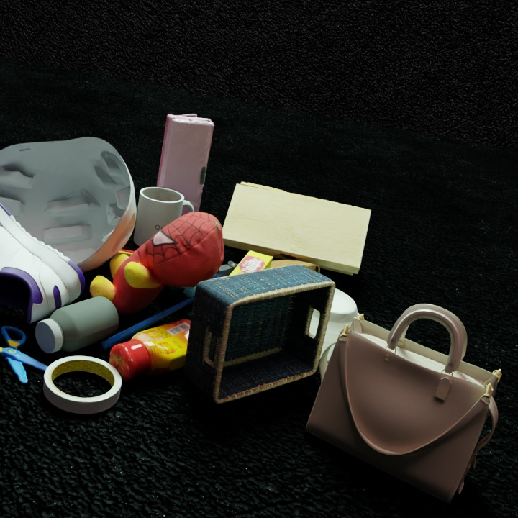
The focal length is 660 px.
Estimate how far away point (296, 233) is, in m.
1.151
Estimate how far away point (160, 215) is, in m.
1.213
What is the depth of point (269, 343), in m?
0.824
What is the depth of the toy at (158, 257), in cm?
96.4
